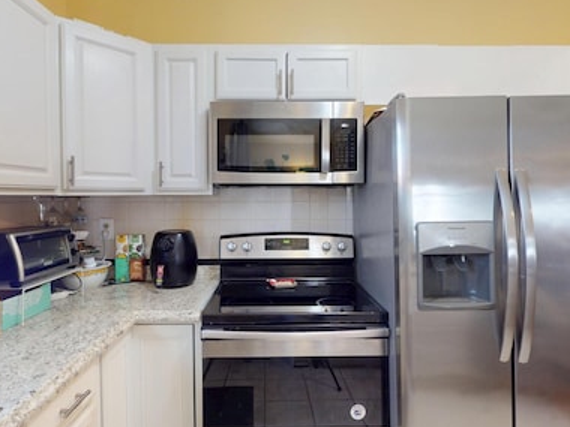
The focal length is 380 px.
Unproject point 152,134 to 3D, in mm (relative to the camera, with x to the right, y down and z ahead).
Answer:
(-644, -387, 1795)

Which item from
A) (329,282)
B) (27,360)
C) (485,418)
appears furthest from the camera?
(329,282)

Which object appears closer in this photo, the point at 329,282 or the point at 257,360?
the point at 257,360

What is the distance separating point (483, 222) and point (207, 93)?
1324mm

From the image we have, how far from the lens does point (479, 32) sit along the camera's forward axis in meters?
2.17

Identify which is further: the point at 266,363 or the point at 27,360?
the point at 266,363

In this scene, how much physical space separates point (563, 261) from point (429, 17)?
5.00 feet

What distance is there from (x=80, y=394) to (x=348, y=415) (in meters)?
0.99

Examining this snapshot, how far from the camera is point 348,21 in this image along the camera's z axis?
214 centimetres

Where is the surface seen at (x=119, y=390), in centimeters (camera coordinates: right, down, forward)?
(-61, 65, 139)

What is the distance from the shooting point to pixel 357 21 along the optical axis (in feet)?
7.02

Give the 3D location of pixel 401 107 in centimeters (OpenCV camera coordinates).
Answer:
(40, -37, 133)

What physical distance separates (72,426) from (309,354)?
826mm

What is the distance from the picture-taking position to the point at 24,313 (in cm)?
136

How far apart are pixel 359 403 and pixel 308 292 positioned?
1.88 ft

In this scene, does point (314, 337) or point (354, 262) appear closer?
point (314, 337)

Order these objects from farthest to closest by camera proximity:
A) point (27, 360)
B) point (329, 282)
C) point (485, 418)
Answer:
point (329, 282) > point (485, 418) > point (27, 360)

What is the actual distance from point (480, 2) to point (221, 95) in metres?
1.59

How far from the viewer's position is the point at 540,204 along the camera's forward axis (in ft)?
4.38

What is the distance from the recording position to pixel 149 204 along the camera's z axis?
6.98ft

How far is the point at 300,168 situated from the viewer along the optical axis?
1.76 meters

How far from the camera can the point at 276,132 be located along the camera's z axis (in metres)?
1.75

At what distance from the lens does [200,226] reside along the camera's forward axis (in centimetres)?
214
